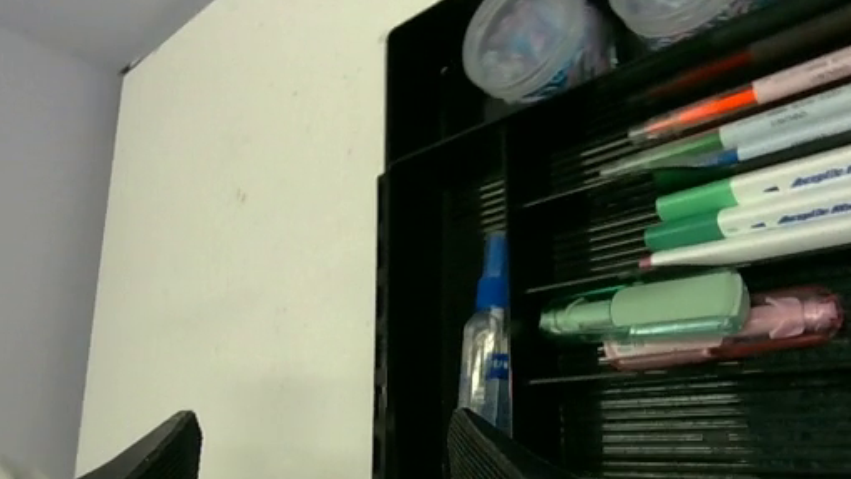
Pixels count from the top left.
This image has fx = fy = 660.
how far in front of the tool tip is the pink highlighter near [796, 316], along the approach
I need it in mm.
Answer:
76 millimetres in the pointing direction.
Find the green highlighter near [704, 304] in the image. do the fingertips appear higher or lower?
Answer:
In the image, the fingertips appear lower than the green highlighter near [704, 304].
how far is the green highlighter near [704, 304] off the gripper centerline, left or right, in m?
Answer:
Should be 0.145 metres right.
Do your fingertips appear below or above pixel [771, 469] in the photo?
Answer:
In the photo, the fingertips are above pixel [771, 469].
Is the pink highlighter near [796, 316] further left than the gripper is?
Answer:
No
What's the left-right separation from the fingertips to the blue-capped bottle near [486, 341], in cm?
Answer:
Probably 7.7 centimetres right.
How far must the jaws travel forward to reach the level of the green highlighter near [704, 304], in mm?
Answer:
Looks like 86 millimetres.
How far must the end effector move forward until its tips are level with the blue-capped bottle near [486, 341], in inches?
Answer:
4.7 inches from the fingertips.
